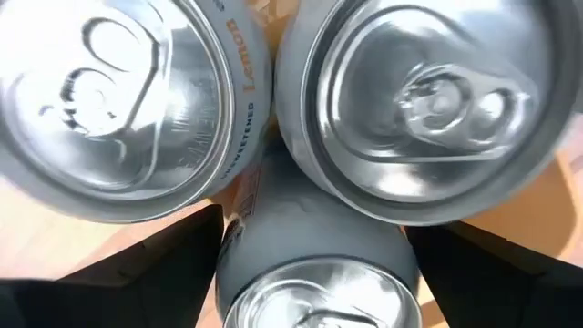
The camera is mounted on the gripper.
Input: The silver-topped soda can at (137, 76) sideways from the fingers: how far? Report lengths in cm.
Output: left 4.0
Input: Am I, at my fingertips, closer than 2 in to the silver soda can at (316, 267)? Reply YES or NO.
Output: YES
